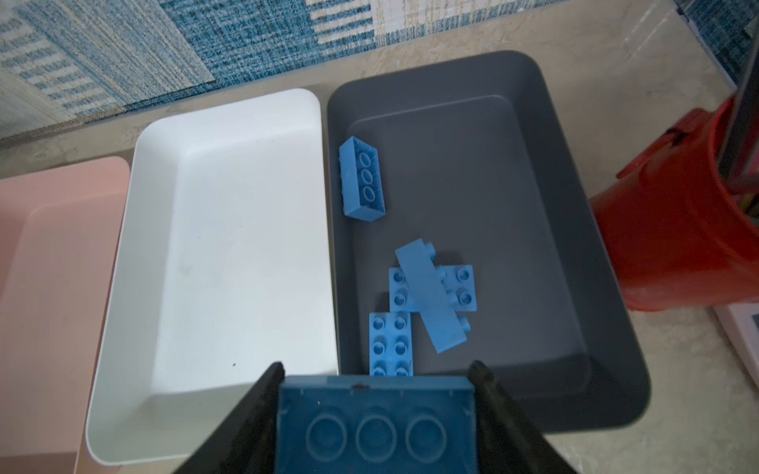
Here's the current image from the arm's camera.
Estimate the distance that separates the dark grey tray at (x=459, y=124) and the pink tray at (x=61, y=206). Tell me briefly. Roughly 44.4 cm.
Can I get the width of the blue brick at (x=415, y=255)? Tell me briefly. I'd estimate 1.9 cm.
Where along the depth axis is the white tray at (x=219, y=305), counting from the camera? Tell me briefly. It's roughly 24.2 cm from the lens.
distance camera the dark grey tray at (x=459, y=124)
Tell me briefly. Close to 26.3 cm.
